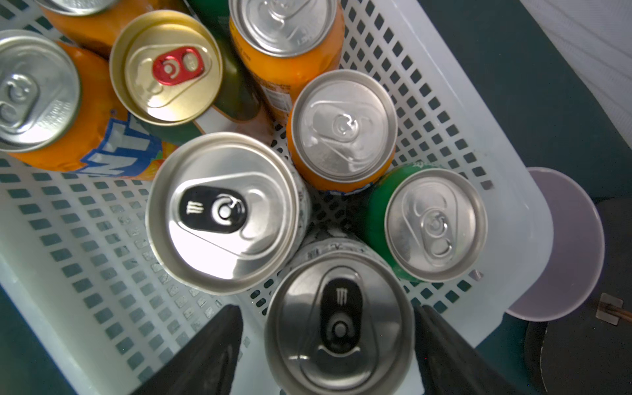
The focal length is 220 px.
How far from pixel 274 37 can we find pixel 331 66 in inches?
1.37

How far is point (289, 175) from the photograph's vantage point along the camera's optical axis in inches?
3.22

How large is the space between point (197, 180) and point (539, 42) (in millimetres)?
392

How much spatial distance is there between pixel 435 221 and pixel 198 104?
0.136 meters

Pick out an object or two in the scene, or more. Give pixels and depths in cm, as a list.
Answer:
- outer Monster can (339, 328): 8.0 cm

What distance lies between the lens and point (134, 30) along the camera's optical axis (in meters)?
0.111

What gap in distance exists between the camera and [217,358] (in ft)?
0.252

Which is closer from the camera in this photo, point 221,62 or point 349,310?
point 349,310

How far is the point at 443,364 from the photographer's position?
0.073 metres

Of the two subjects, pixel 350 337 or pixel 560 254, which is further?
pixel 560 254

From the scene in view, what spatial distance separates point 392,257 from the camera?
0.116 m

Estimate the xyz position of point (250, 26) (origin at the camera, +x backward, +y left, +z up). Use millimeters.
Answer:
(-115, 37, 81)

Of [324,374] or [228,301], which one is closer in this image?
[324,374]

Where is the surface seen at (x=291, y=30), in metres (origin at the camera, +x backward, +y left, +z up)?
(-0.116, 0.016, 0.080)

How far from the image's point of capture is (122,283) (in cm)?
14.6

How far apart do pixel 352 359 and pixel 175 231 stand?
77 mm

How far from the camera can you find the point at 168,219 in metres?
0.080

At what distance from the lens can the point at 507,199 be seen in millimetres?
145
